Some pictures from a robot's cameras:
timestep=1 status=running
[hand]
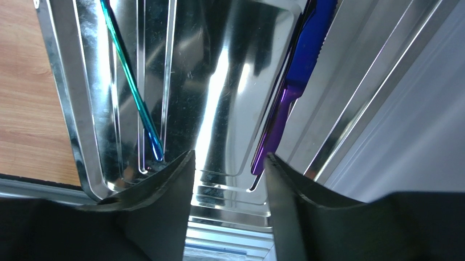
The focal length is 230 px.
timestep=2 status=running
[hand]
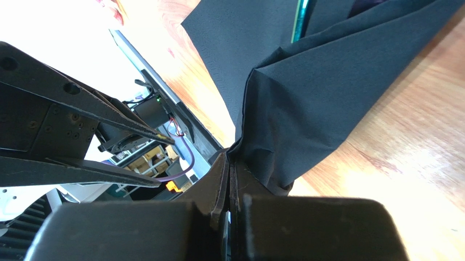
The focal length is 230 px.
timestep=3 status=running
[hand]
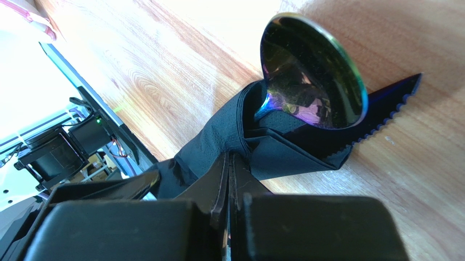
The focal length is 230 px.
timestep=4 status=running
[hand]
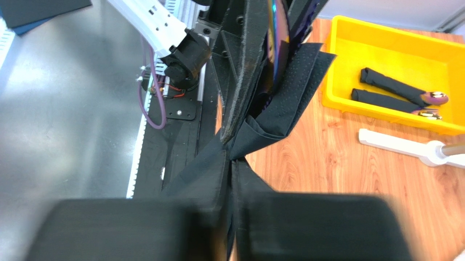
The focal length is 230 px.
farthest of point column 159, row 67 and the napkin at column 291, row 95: Point column 159, row 67.
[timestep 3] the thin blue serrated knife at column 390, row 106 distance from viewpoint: 2.8 inches.
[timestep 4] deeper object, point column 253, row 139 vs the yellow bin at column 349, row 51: The yellow bin at column 349, row 51.
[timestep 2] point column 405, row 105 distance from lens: 3.5 inches.
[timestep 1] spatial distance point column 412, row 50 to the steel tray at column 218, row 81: 5.6 inches.
